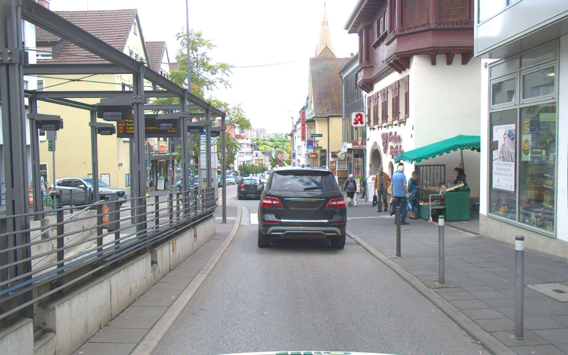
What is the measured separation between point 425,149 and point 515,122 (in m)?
5.32

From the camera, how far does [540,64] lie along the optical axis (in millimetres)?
9028

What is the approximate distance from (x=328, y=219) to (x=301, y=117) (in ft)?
184

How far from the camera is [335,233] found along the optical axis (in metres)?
9.56

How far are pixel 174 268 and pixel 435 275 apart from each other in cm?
406

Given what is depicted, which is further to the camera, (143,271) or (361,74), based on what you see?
(361,74)

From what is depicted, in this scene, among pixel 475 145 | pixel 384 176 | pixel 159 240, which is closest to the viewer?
pixel 159 240

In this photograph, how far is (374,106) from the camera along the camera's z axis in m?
24.2

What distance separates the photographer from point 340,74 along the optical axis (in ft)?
184

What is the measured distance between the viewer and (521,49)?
9.56 meters

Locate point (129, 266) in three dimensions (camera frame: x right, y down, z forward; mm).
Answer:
(-1820, 1002, 5465)

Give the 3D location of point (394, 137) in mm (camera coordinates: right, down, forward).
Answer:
(4420, -1499, 19994)

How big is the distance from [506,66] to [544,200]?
1596 centimetres

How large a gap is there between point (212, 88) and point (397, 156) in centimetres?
861

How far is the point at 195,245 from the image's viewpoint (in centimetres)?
931

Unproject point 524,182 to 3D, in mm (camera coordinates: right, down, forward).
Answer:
(4847, 161, 9839)

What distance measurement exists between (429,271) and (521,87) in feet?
14.8

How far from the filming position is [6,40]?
337cm

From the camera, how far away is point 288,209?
963 centimetres

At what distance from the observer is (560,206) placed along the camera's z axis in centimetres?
841

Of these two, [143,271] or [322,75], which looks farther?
[322,75]

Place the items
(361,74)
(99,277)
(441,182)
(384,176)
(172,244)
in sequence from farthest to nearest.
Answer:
(361,74) > (384,176) > (441,182) > (172,244) > (99,277)

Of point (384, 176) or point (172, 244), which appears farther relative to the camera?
point (384, 176)
